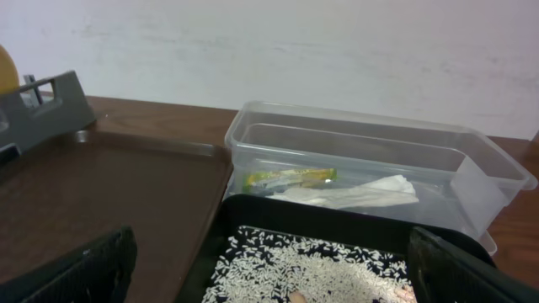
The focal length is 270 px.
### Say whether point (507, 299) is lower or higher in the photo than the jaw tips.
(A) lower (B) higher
(A)

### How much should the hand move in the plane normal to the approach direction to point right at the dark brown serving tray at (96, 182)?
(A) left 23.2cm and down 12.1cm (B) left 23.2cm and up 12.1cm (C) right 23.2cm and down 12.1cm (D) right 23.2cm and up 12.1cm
(A)

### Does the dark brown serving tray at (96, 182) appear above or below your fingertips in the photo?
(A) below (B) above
(B)

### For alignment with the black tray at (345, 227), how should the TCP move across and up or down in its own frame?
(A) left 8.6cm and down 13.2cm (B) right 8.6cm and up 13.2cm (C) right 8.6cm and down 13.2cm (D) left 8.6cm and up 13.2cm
(C)

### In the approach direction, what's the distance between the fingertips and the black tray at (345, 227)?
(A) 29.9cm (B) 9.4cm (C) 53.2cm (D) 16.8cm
(D)

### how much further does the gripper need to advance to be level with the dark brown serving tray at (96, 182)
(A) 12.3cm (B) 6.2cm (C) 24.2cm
(C)

